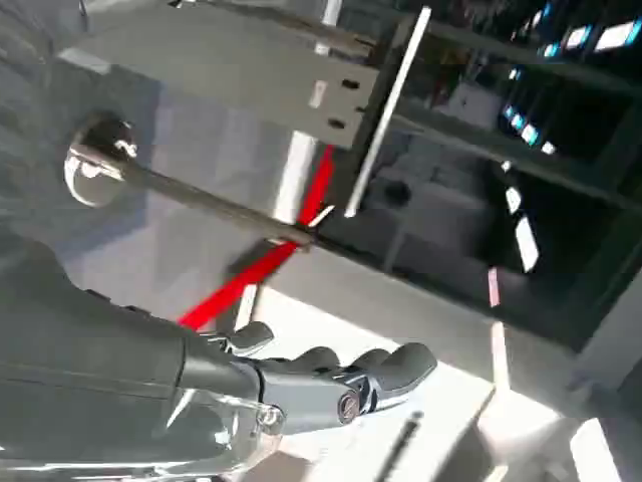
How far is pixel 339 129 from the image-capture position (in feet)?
3.63

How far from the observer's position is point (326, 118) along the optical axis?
112.0 centimetres

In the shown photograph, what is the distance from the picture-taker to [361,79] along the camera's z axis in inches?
42.16

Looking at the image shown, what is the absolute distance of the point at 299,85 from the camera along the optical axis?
1146 millimetres

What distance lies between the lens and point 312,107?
1.14 m

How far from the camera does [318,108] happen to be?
1.13 metres
